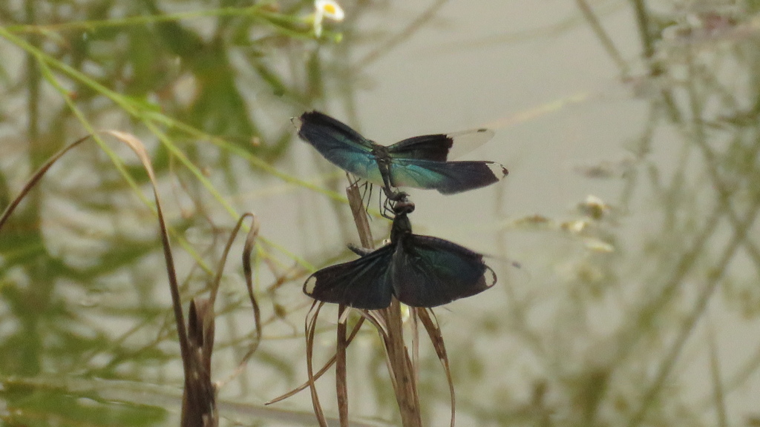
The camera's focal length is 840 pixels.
the mating dragonfly pair measured width = 74 mm.
longest side of the upper dragonfly at (401, 156) = 74 mm.
